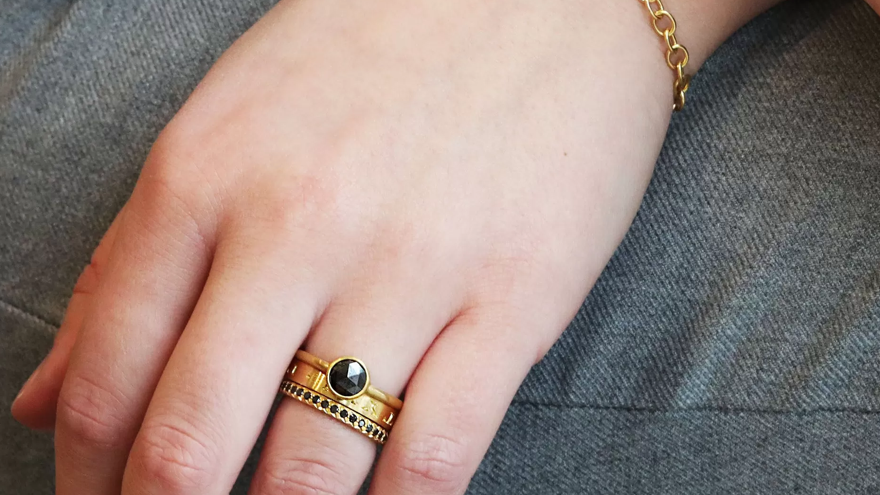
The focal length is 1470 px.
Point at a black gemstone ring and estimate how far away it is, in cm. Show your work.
Position in the image: (342, 393)
Edge pixels: (288, 365), (393, 421)
Apparent size = √((393 - 288)² + (421 - 365)²) = 119 px
Actual size ≈ 2.0 cm
Distance from the camera = focal length × actual size / apparent size = 1470 × 2.0 / 119 = 24.7 cm
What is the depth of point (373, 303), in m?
0.248
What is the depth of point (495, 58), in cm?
27.1
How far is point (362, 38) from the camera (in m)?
0.270
